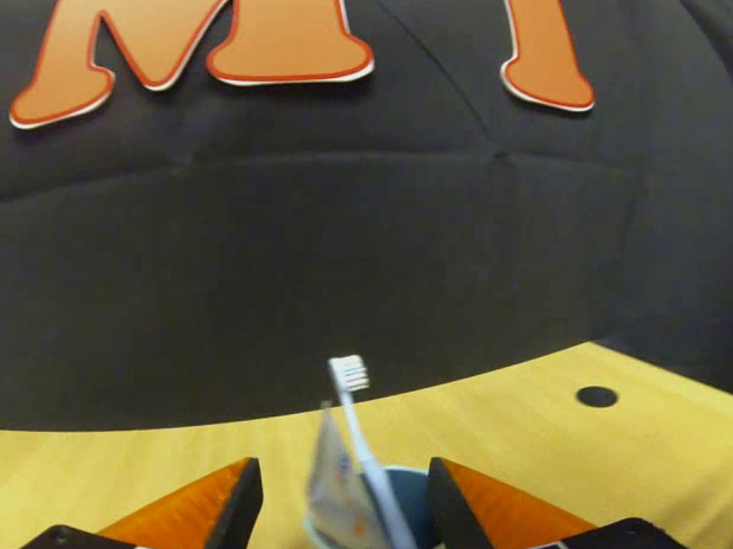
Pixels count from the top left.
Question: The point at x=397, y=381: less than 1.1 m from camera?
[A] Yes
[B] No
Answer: [A] Yes

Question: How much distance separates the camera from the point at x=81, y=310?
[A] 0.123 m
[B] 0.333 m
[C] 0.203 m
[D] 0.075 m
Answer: [B] 0.333 m

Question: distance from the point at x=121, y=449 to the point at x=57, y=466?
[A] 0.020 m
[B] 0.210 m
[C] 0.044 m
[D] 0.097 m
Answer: [D] 0.097 m

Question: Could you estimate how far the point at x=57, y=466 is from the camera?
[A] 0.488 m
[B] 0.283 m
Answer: [B] 0.283 m

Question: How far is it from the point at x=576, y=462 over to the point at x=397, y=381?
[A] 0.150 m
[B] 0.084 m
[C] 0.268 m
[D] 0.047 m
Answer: [C] 0.268 m

